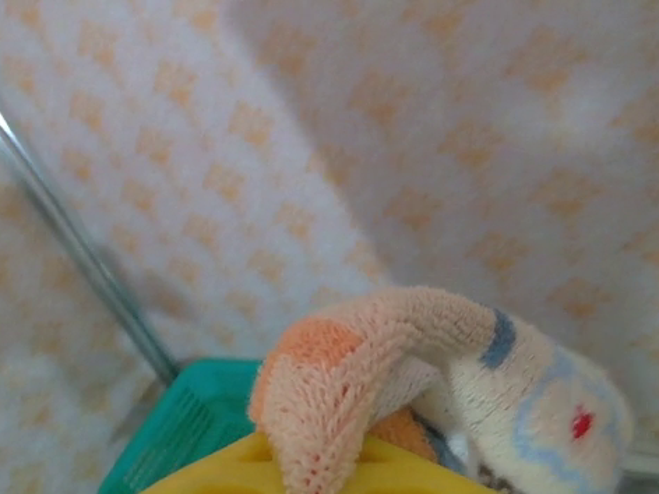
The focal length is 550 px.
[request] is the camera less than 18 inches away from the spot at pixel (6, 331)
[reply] no
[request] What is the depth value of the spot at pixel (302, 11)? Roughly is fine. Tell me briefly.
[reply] Around 19 inches.
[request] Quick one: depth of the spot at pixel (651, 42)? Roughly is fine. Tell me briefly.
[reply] Depth: 15 inches.
